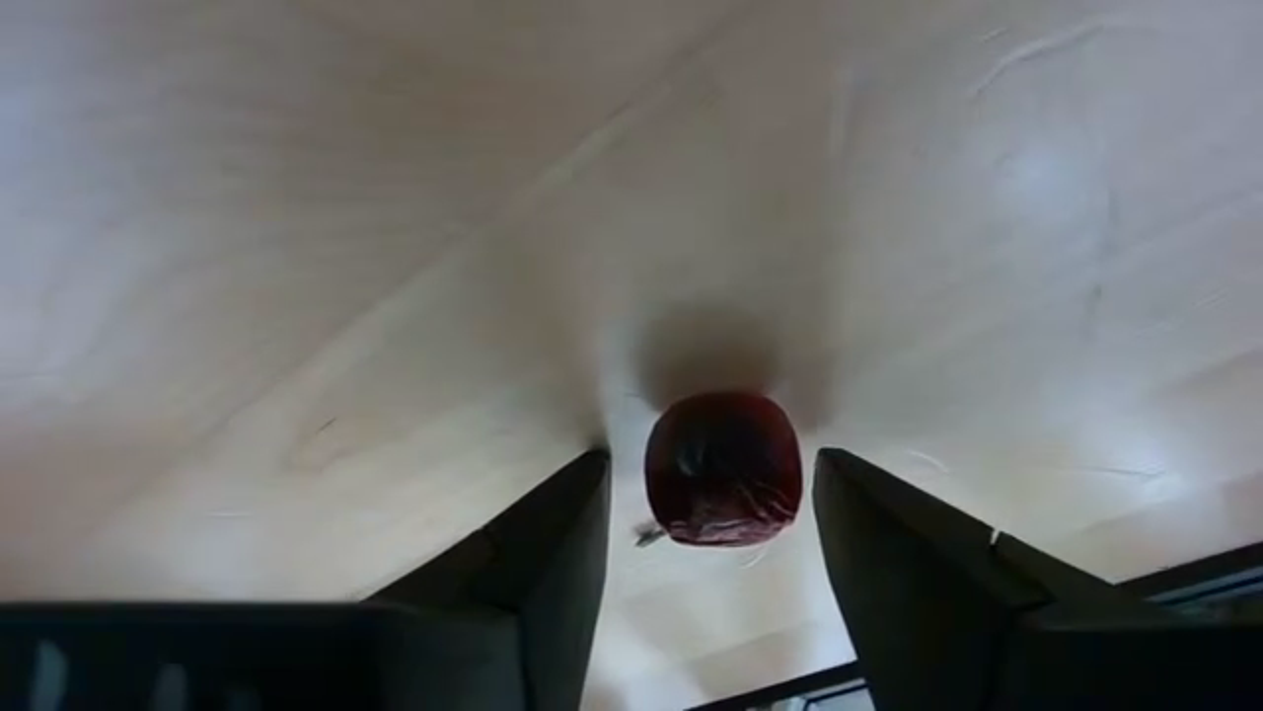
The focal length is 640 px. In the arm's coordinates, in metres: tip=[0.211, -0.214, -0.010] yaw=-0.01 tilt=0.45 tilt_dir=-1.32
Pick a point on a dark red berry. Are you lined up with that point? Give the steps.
Dark red berry: at (721, 469)
Where the gripper would land: (696, 473)
Error right in the picture ≈ 0.000 m
Error up in the picture ≈ 0.018 m
Picture right, in the arm's axes = (cos(yaw), sin(yaw)) = (cos(-0.01), sin(-0.01)) = (1.000, -0.010)
Picture up, in the arm's axes = (-sin(yaw), cos(yaw)) = (0.010, 1.000)
Move = error right × picture right + error up × picture up = 0.000 × (1.000, -0.010) + 0.018 × (0.010, 1.000) = (0.000, 0.018) m
New position = tip + move = (0.211, -0.214) + (0.000, 0.018) = (0.211, -0.196) m
Distance to move = √(0.000² + 0.018²) = 0.018 m
Lined up (within 0.02 m)? 0.018 < 0.02, so yes
